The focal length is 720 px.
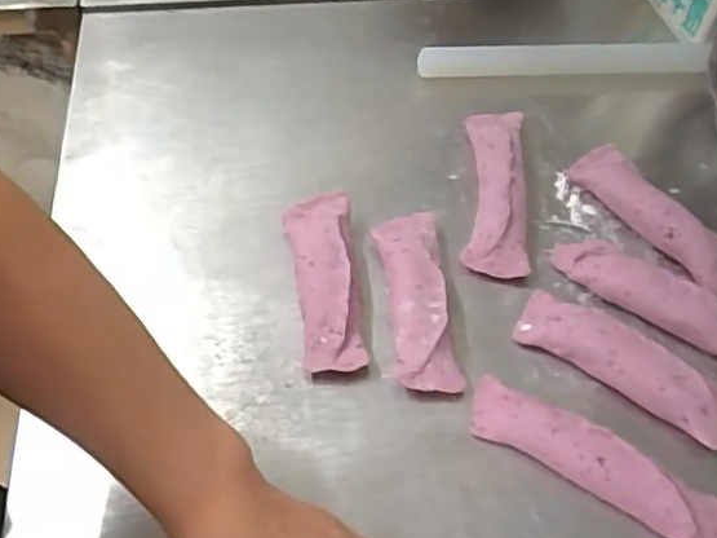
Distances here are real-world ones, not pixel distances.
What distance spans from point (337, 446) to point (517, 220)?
213 mm

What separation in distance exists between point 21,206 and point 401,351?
0.251 m

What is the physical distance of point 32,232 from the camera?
0.328 m

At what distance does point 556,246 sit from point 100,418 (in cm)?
35.3

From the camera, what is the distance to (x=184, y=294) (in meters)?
0.538

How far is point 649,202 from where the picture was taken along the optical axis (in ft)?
1.734

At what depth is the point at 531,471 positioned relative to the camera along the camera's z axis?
46.0 cm

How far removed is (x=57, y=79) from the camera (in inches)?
47.32

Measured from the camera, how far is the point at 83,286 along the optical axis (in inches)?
13.39

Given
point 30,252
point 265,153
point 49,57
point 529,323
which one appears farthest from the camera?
point 49,57

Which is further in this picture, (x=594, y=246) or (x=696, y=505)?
(x=594, y=246)

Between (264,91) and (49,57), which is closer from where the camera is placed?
(264,91)

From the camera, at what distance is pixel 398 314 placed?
0.497 m

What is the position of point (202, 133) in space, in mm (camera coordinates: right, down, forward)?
(-132, -115, 619)

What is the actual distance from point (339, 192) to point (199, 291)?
0.421 feet

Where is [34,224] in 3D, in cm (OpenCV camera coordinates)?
(-14.5, -2.0, 33.1)

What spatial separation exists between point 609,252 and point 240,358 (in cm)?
27.7

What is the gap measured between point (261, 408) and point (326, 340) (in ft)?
0.206

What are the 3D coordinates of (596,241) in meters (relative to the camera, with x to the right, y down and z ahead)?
(0.179, -0.021, 0.531)

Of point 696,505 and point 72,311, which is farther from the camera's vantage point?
point 696,505

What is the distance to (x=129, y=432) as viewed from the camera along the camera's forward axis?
0.338 meters

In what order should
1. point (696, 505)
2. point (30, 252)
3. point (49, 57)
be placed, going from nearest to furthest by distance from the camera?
point (30, 252) → point (696, 505) → point (49, 57)

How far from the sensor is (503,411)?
47.0cm
